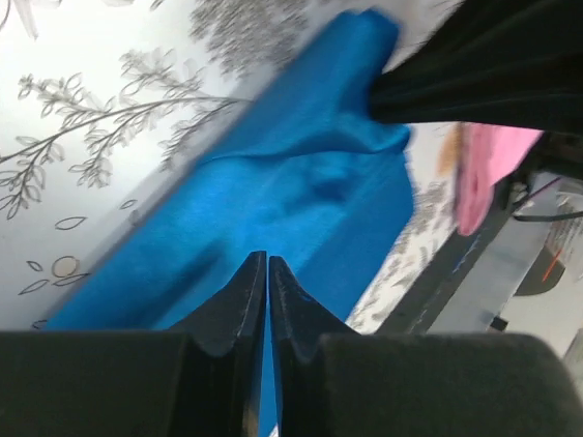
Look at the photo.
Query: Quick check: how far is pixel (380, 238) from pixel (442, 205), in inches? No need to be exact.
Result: Estimated: 5 in.
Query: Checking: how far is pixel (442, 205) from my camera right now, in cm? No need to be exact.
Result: The camera is 34 cm from pixel (442, 205).
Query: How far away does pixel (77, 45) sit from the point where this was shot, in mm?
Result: About 97 mm.
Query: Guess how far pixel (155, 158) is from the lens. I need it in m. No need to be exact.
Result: The depth is 0.13 m.
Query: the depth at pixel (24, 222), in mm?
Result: I'd estimate 104 mm.
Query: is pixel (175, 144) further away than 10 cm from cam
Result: Yes
